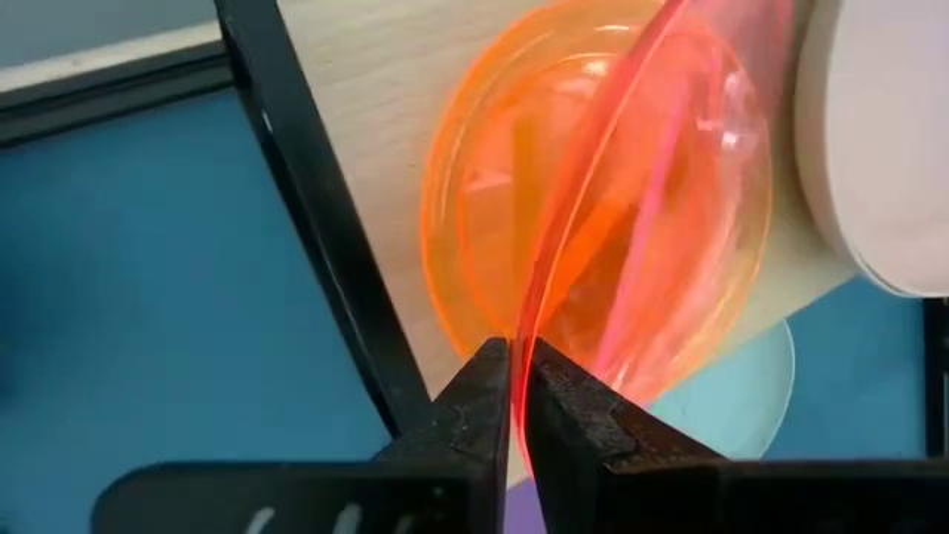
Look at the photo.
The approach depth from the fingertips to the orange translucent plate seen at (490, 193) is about six centimetres.
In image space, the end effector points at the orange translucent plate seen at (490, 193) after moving up.
